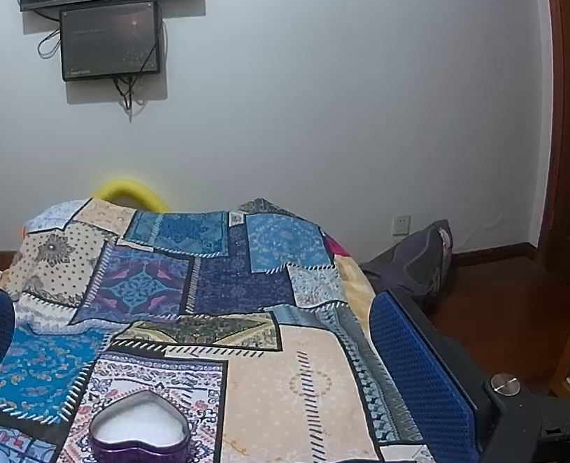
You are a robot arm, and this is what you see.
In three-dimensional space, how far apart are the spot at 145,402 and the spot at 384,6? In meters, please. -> 1.728 m
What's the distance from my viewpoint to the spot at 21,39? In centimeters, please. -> 139.5 cm
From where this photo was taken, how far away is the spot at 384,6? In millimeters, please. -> 1617 mm
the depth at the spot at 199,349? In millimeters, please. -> 576 mm
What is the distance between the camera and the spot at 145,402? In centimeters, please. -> 43.6 cm
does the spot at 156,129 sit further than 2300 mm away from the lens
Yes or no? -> no
